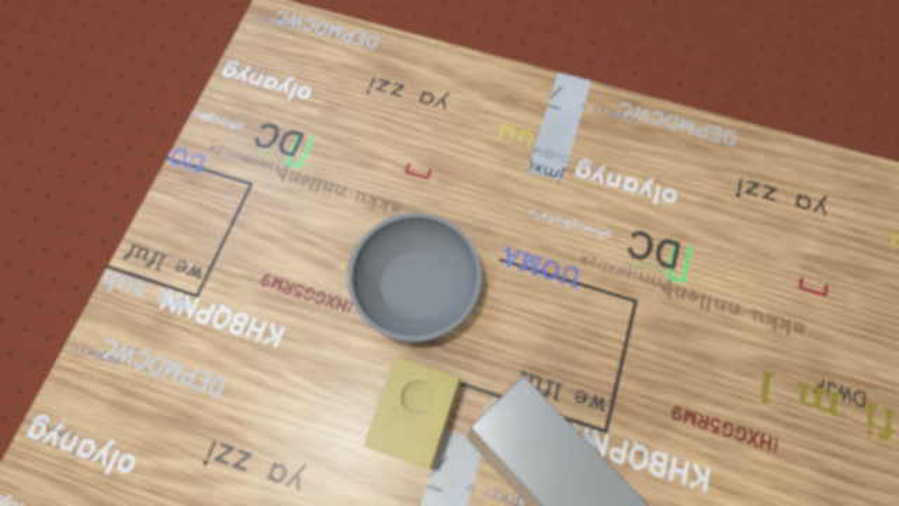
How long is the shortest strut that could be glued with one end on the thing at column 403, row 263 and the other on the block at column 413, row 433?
1.3 centimetres

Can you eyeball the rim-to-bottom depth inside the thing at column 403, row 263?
2.9 centimetres

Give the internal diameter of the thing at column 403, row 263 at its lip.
10.3 centimetres

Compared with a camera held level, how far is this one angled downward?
70 deg

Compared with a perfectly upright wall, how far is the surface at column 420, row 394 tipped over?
90 deg

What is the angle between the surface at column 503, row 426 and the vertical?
90 deg

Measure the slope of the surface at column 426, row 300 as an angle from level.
0 deg

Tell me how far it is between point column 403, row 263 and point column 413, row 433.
14.9 centimetres

